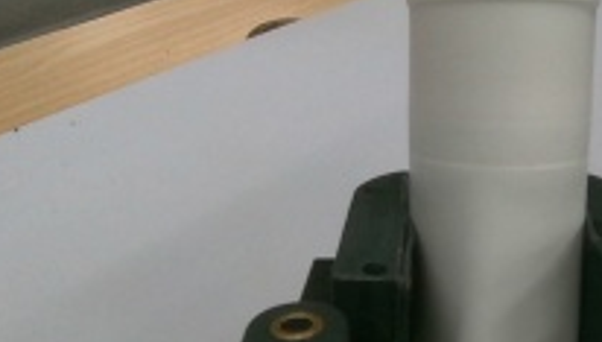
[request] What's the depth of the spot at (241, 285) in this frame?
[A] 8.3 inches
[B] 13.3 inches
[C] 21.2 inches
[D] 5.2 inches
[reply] A
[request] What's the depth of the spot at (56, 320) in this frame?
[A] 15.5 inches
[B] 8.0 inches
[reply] B
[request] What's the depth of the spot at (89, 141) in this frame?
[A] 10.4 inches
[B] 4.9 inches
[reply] A
